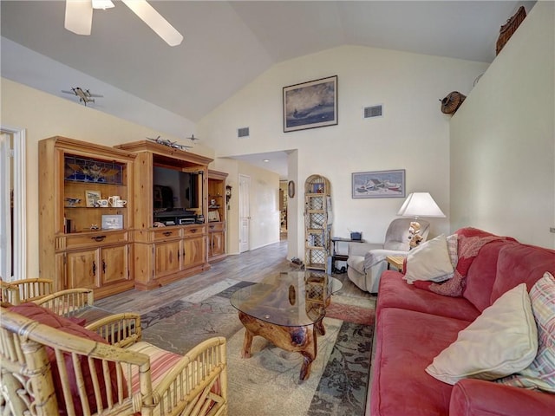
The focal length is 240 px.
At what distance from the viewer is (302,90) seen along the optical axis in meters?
4.80

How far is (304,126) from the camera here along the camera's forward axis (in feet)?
15.7

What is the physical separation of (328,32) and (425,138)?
2.45 metres

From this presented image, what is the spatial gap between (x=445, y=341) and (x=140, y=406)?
4.64 ft

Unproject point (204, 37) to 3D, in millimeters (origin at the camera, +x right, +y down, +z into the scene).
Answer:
(-1195, -2779, 3854)

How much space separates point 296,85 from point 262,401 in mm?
5067

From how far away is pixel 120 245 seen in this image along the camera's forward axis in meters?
3.36

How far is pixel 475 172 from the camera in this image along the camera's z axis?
279cm

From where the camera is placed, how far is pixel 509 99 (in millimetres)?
2043

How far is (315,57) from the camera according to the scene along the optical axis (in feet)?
15.4

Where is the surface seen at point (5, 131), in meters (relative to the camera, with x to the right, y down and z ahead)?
(-3.04, -0.86, 2.64)

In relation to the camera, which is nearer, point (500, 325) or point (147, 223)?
point (500, 325)

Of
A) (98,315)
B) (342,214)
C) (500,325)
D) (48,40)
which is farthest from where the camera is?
(342,214)

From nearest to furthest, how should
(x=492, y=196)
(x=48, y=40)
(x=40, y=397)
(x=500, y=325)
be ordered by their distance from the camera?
(x=40, y=397)
(x=500, y=325)
(x=492, y=196)
(x=48, y=40)

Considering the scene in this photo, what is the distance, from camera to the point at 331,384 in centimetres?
159

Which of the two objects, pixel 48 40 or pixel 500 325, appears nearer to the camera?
pixel 500 325

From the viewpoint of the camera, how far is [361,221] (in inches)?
174

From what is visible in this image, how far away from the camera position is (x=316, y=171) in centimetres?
475

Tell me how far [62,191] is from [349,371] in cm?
356

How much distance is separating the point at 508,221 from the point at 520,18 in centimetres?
180

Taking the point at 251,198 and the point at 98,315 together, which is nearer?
the point at 98,315

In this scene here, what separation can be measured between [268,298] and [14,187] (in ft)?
10.4

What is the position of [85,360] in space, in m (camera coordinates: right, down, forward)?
(-0.58, 0.46, 0.71)
